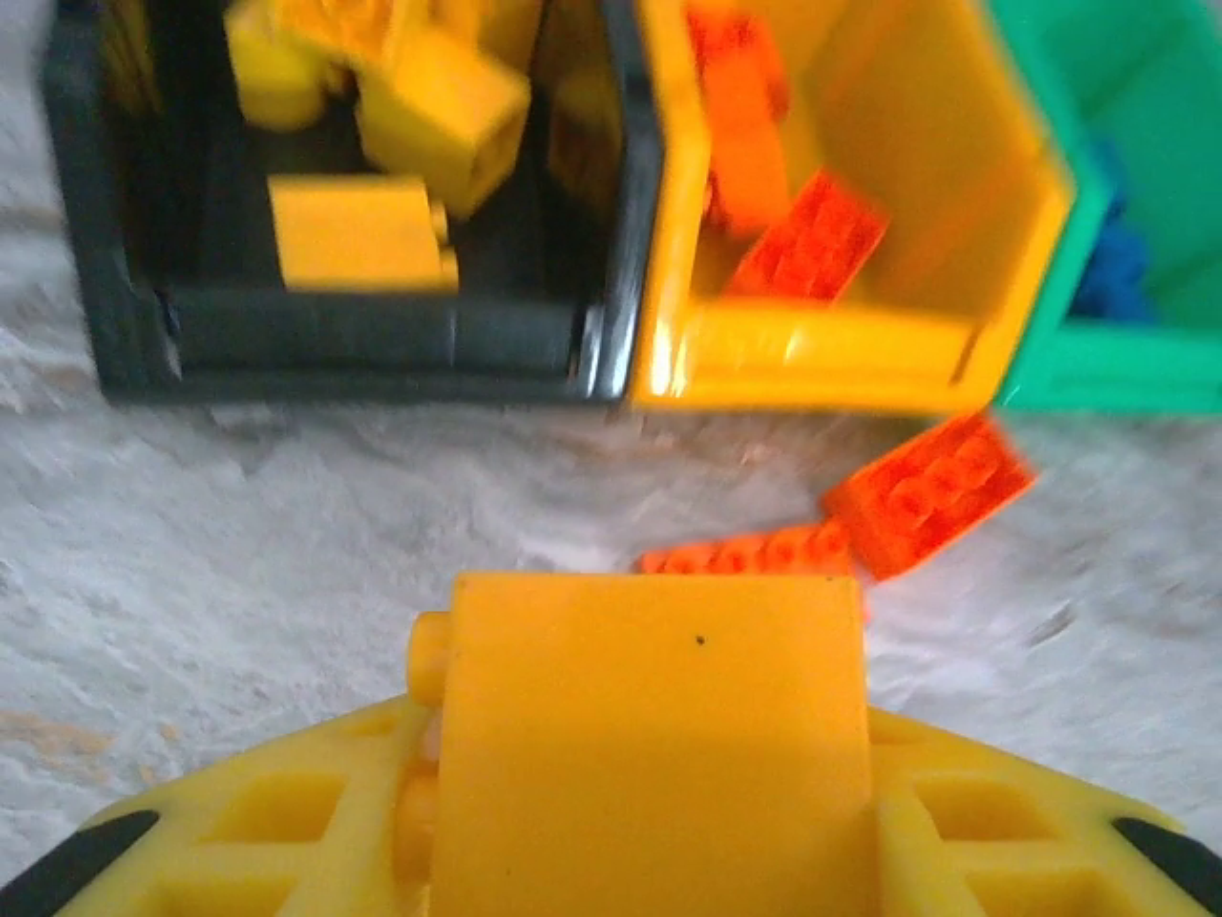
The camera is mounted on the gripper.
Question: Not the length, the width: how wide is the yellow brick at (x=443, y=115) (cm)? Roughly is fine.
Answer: I'd put it at 5cm.

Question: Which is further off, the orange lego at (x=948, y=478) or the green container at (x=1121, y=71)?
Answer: The green container is the farther one.

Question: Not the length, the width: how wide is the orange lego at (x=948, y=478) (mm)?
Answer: 31mm

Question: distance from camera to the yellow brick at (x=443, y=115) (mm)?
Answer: Estimated at 210mm.

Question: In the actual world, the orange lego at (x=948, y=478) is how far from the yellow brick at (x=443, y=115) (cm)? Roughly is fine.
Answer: About 18cm apart.

